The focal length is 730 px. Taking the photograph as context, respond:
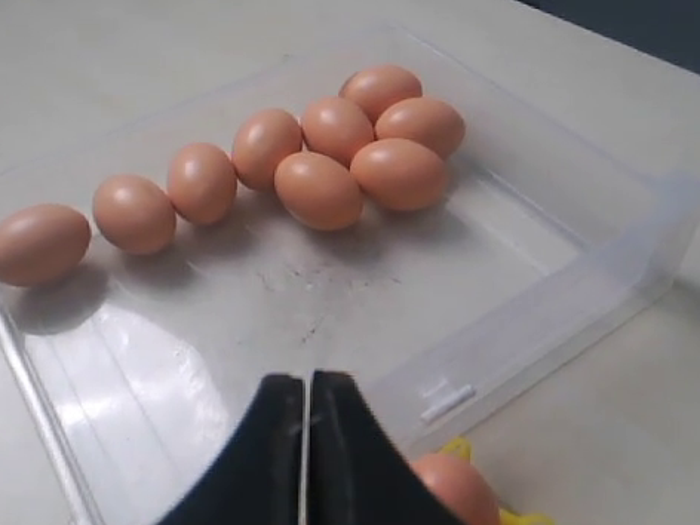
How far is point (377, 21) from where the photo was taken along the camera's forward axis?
1.993ft

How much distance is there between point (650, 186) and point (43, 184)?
33.4 centimetres

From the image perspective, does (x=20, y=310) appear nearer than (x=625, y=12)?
Yes

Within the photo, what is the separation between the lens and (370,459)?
0.090 meters

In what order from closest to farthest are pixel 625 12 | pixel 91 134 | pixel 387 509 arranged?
1. pixel 387 509
2. pixel 91 134
3. pixel 625 12

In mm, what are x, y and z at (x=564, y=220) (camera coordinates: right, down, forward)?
(128, -26, 447)

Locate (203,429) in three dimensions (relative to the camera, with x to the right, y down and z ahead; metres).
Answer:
(-0.072, 0.081, 0.359)

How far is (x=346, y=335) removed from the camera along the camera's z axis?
0.395 metres

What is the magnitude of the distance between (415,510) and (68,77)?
21.88 inches

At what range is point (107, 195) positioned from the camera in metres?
0.410

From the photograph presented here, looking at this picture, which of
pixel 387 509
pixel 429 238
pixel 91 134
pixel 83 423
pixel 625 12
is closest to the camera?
pixel 387 509

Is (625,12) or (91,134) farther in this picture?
(625,12)

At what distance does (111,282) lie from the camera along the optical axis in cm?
41.8

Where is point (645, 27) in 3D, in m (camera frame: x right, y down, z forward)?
(0.320, -0.255, 0.806)

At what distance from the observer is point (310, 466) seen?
0.106 metres

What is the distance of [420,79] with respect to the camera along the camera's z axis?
0.505m

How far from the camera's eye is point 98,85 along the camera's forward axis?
1.810 ft

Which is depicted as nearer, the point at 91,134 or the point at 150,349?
the point at 150,349

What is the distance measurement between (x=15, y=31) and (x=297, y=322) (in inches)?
15.60

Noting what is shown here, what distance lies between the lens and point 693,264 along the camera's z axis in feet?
1.422

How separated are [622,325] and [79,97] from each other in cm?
40.8

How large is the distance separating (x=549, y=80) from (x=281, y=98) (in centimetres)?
20.6

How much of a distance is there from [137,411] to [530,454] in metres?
0.191
